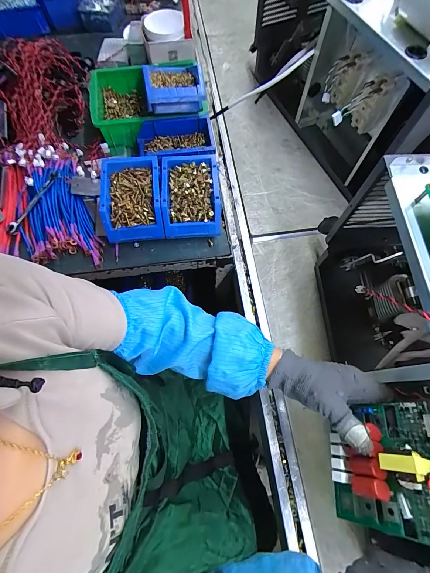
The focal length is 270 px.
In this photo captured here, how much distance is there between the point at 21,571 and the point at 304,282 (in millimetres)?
503

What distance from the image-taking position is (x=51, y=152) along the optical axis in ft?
1.88

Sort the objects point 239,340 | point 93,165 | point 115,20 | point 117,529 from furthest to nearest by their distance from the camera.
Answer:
point 115,20
point 93,165
point 239,340
point 117,529

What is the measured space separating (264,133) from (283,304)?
42.7 centimetres

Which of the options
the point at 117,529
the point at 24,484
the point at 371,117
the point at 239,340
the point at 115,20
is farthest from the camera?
the point at 115,20

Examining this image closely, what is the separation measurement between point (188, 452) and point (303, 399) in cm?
27.8

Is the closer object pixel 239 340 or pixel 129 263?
pixel 239 340

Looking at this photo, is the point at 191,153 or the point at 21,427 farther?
the point at 191,153

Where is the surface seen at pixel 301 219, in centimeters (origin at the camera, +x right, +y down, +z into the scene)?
(18.4, -14.3, 57.7)

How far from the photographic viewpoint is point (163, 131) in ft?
1.92

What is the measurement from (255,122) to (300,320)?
49.8 cm

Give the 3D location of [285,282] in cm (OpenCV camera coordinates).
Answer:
(13.8, -0.8, 53.5)

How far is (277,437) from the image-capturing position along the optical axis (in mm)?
439

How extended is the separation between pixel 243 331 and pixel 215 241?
24.3 cm

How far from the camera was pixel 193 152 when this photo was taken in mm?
530

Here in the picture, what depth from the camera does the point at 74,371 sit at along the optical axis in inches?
9.43

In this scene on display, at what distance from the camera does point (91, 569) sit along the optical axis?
0.21m

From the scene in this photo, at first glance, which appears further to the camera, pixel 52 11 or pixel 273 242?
pixel 52 11

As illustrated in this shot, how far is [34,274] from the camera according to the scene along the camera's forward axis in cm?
24.0

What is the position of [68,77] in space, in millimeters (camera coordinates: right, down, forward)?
(-351, -504, 657)

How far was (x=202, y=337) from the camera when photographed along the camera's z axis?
1.128ft

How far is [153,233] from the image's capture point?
0.51 meters

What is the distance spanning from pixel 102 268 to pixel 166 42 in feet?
1.65
